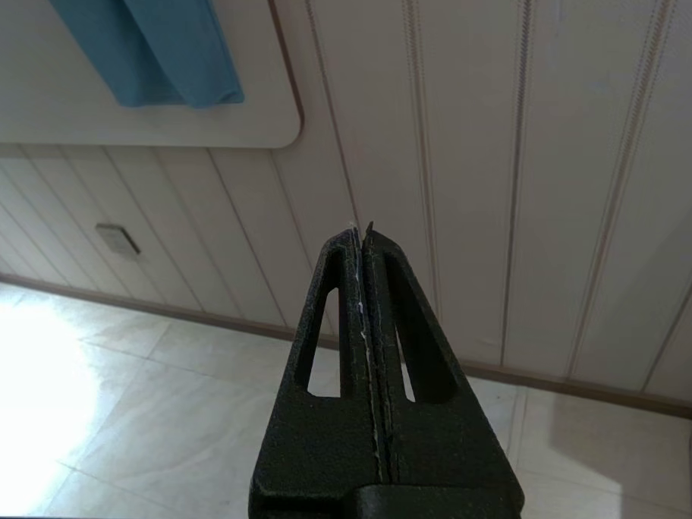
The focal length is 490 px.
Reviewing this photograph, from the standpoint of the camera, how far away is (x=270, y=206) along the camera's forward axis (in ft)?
2.634

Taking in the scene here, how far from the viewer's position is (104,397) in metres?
1.197

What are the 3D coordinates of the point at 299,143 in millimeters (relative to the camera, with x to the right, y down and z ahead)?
(-67, -162, 683)

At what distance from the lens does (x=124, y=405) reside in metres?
1.174

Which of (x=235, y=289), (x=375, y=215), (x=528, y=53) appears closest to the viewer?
(x=528, y=53)

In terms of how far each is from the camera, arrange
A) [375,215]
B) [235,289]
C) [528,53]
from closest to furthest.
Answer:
[528,53]
[375,215]
[235,289]

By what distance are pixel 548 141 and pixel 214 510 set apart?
919 millimetres

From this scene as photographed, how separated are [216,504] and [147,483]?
0.172 meters

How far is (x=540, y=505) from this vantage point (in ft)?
2.911

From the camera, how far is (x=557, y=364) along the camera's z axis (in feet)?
2.787

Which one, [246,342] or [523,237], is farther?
[246,342]

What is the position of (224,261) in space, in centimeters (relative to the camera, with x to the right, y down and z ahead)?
(-24.8, 0.3, 98.4)

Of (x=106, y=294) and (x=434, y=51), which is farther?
(x=106, y=294)

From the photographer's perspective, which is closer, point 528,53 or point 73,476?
point 528,53

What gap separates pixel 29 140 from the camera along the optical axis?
34.71 inches

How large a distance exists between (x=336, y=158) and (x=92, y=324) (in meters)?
1.035

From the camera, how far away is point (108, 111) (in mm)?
751

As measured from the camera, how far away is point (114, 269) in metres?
1.180

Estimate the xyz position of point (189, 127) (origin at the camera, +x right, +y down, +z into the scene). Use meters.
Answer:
(-0.234, -0.196, 0.718)

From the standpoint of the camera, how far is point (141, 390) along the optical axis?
1.187m

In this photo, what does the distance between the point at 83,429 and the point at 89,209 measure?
548 mm

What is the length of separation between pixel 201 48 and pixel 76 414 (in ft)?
3.329

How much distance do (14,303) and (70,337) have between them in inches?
12.41
